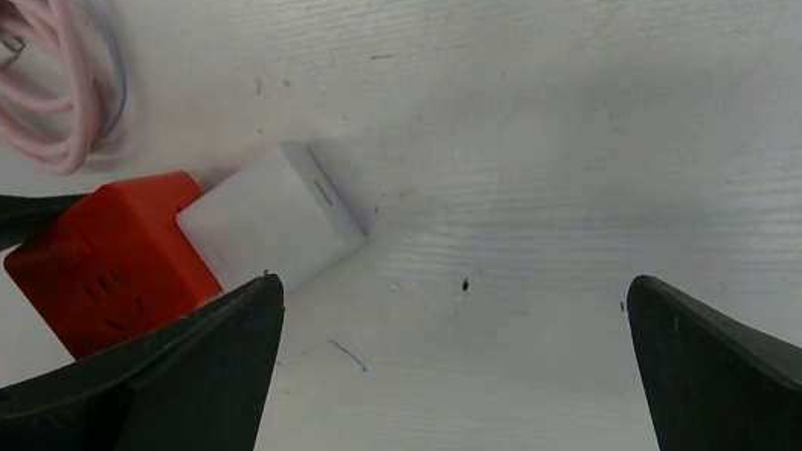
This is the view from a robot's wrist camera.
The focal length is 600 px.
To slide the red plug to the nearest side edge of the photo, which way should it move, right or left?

left

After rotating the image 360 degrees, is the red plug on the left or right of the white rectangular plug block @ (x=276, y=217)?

left

